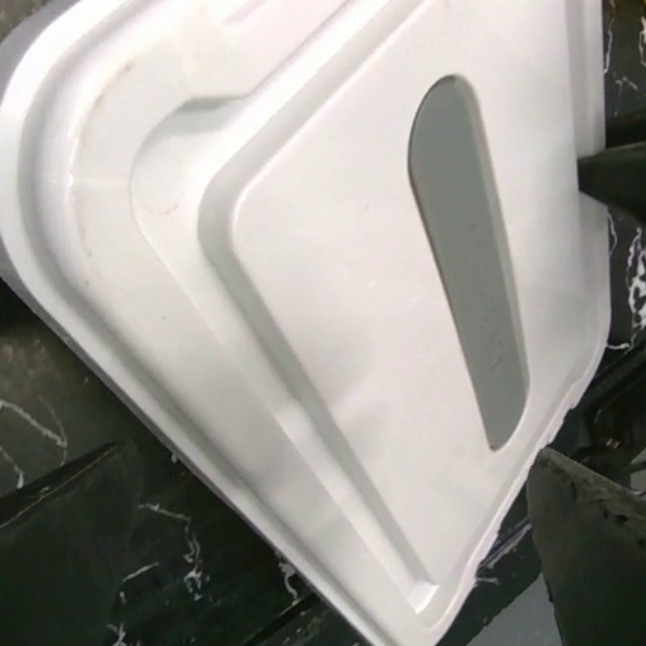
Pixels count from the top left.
Question: By how much should the gripper move forward to bring its tips level with the white lid (mm)?
Answer: 48

Question: How far apart sideways are the gripper tips and the white lid, and in what direction (mm)? Positive means right.
Answer: -22

